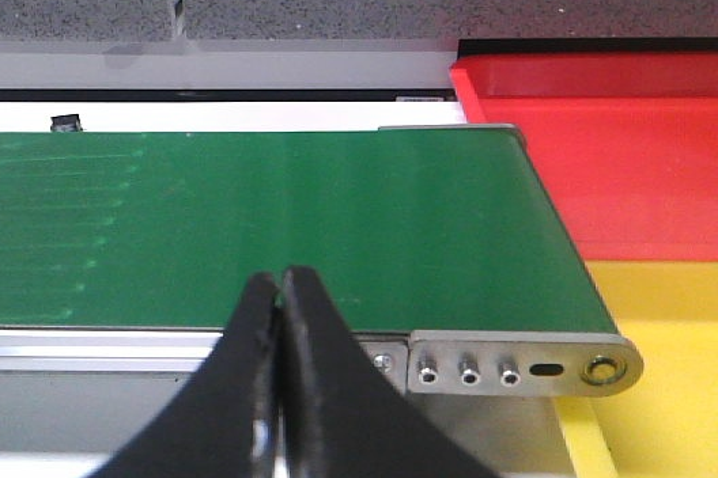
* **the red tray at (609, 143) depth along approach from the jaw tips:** 0.355 m
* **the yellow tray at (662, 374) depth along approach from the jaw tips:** 0.151 m
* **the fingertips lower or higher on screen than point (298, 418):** Higher
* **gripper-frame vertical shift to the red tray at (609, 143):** Down: 0.100 m
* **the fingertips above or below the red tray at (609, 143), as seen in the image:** Below
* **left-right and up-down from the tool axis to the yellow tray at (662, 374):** Right: 0.169 m / down: 0.134 m
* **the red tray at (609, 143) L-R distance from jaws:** Right: 0.232 m
